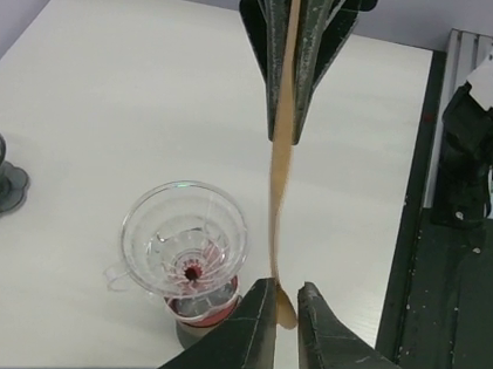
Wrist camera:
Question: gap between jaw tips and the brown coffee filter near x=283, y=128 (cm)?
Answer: 5.5 cm.

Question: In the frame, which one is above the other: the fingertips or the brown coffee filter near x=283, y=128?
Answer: The brown coffee filter near x=283, y=128.

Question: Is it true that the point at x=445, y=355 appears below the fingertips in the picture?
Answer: Yes.

